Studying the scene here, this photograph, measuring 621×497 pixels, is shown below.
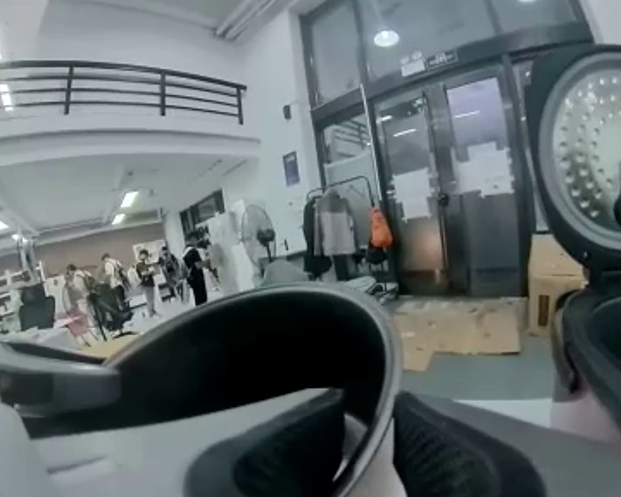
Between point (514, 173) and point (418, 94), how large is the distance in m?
1.39

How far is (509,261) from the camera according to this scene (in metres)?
2.12

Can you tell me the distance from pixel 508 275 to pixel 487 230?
52.5cm

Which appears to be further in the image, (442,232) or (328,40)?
(328,40)

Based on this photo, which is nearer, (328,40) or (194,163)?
(328,40)

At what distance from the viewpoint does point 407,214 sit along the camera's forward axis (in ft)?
9.48

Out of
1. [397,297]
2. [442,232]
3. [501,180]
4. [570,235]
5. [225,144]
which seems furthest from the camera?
[225,144]

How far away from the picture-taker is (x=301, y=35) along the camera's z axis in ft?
11.31

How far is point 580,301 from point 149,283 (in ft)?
22.03

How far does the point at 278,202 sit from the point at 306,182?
65.0 centimetres

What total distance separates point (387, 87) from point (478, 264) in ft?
7.54

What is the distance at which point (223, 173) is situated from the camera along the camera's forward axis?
4.93m

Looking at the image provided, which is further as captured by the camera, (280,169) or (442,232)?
(280,169)

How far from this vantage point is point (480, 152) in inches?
85.43

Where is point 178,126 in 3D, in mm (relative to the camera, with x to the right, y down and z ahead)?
(-1742, -1551, 3178)

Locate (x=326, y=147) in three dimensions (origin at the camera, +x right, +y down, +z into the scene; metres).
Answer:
(0.199, -1.436, 3.605)

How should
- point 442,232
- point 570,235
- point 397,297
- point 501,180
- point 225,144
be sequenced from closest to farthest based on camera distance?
point 570,235 → point 501,180 → point 442,232 → point 397,297 → point 225,144

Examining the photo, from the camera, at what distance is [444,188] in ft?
8.26

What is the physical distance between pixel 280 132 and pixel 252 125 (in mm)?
712

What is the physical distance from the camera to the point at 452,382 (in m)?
1.26

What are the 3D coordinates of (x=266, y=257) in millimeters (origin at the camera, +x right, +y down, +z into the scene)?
(-572, 121, 3425)

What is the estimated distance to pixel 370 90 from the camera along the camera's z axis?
9.417 feet

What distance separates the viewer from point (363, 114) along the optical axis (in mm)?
3082
